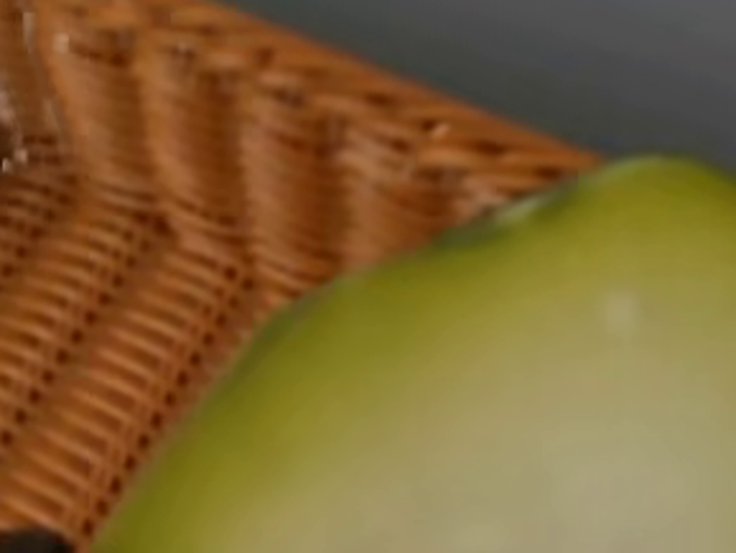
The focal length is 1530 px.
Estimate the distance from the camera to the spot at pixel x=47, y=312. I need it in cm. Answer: roughly 33.9 centimetres
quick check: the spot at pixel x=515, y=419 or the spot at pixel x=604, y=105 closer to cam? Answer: the spot at pixel x=515, y=419
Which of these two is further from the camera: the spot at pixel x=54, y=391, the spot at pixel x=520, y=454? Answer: the spot at pixel x=54, y=391
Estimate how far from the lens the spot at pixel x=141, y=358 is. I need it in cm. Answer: roughly 33.2 centimetres
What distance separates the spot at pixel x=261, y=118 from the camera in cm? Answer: roughly 30.9 centimetres
